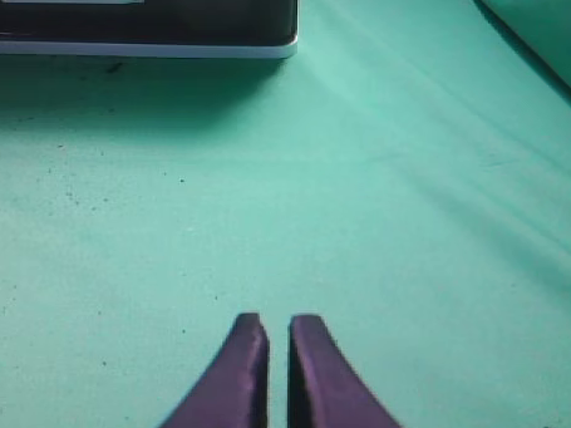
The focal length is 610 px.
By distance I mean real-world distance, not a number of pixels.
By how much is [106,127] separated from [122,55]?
0.327 ft

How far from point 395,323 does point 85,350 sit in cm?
14.1

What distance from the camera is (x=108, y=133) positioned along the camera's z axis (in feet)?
1.326

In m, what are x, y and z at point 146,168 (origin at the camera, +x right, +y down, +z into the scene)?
(-0.086, -0.028, 0.377)

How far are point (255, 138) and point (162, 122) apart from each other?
0.218 ft

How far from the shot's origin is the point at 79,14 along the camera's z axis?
466 mm

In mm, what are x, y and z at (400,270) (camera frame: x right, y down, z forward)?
(59, 29, 317)

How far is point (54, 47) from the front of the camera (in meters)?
0.478

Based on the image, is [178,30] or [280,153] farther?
[178,30]

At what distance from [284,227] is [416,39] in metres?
0.261

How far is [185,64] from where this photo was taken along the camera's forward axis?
0.479 m

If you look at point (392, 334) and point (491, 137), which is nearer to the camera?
point (392, 334)

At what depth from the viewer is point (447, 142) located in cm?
40.1

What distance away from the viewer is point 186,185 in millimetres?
365

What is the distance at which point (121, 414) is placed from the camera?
0.256 meters

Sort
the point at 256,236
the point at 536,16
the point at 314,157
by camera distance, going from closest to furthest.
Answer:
the point at 256,236 → the point at 314,157 → the point at 536,16

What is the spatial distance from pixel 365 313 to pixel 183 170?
148 mm

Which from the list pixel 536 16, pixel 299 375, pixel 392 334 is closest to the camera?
pixel 299 375

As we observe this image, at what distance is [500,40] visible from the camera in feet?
1.689

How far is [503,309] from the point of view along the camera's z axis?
0.300 m

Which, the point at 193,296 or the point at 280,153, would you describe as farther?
the point at 280,153

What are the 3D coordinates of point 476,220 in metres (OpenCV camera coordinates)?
(0.106, 0.003, 0.346)

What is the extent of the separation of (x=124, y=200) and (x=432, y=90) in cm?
23.8
